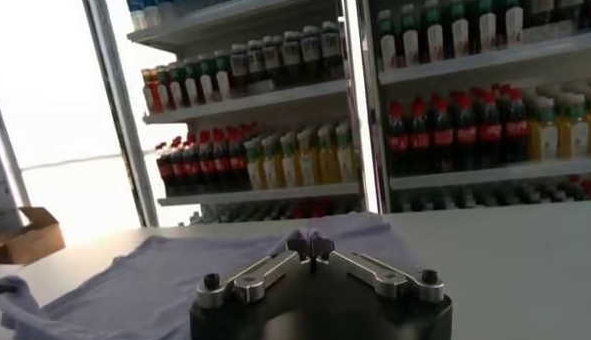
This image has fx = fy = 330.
From the viewpoint of this photo, pixel (469, 178) is 104.6 cm away.
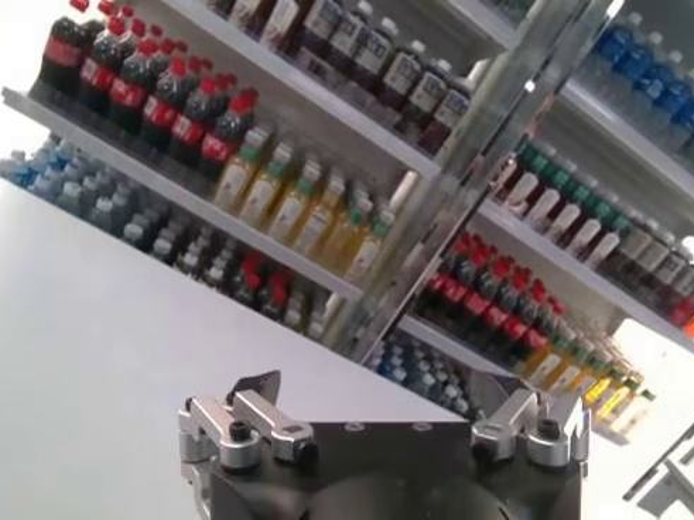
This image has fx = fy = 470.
From the viewpoint of this photo, pixel (648, 247) is 125.0 cm away.
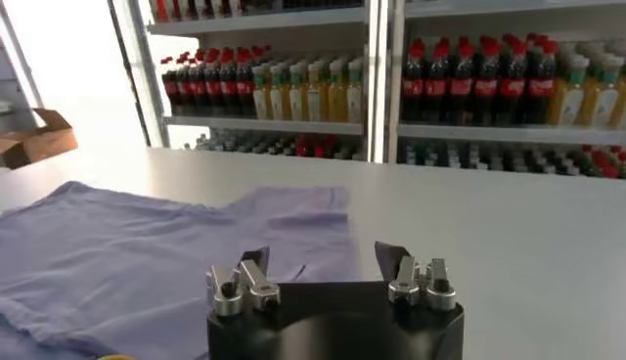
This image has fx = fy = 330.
From the viewpoint of this photo, pixel (286, 55) is 139.3 cm away.
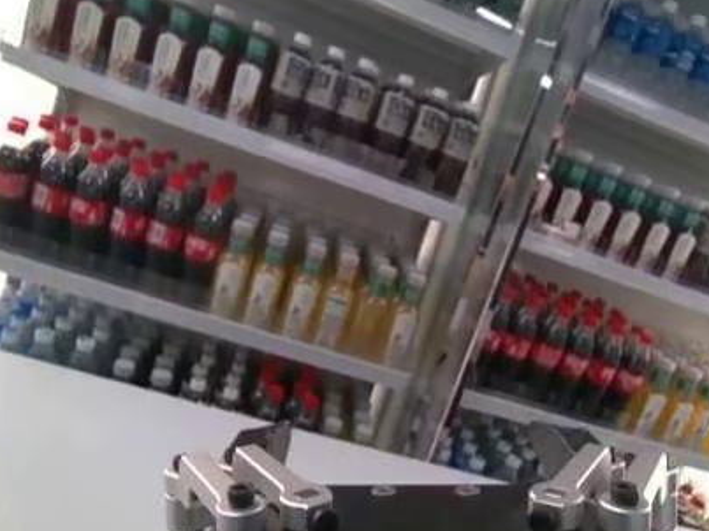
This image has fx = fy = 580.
From the viewpoint of this photo, pixel (220, 16) is 109.8 cm away.
